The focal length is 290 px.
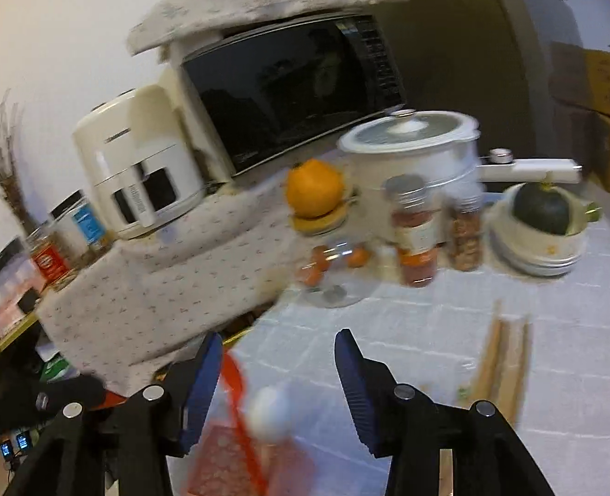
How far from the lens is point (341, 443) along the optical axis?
0.24 metres

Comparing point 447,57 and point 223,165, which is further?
point 447,57

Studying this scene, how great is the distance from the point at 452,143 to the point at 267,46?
36.4 cm

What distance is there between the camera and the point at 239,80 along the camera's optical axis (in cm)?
43.9

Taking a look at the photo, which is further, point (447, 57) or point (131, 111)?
point (447, 57)

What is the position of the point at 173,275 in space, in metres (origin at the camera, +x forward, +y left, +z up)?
(0.560, 0.279, -0.057)

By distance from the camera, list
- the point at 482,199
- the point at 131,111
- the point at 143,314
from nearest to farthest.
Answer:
the point at 482,199 < the point at 131,111 < the point at 143,314

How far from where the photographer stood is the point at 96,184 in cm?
46.6

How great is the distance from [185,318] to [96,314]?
21.8cm

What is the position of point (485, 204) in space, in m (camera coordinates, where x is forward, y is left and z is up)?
(0.480, -0.360, 0.092)

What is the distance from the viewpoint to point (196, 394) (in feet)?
0.25

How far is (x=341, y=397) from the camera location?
0.29 meters

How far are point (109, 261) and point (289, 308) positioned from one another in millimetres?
390

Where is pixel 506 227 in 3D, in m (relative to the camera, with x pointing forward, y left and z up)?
(0.333, -0.288, 0.034)

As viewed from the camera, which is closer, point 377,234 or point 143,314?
point 377,234

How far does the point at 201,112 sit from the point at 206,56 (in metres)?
0.11

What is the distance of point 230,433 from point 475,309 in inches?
12.41

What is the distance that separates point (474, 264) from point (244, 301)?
0.47m

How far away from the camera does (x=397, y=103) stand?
59.0 cm

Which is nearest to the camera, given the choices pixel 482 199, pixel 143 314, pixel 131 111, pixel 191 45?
pixel 482 199

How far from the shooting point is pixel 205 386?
0.08 m

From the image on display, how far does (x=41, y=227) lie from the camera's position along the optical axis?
0.43 metres

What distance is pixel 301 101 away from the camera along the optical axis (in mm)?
503
